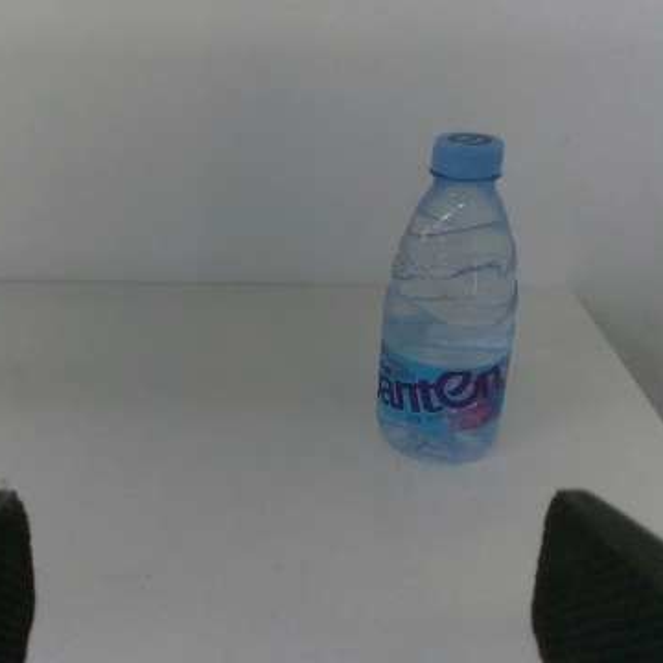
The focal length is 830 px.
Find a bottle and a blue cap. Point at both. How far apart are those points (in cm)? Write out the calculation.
Bottle: pixel (448, 325), depth ~ 40.7 cm
Blue cap: pixel (468, 153), depth ~ 37.8 cm
Offset across the image ~ 7.7 cm
Depth offset = 40.7 - 37.8 = 2.9 cm
Straight-line distance = sqrt(offset across the image**2 + depth offset**2) = sqrt(7.7**2 + 2.9**2) = 8.2 cm
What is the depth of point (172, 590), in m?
0.367
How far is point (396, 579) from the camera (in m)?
0.375
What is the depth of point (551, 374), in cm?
53.1
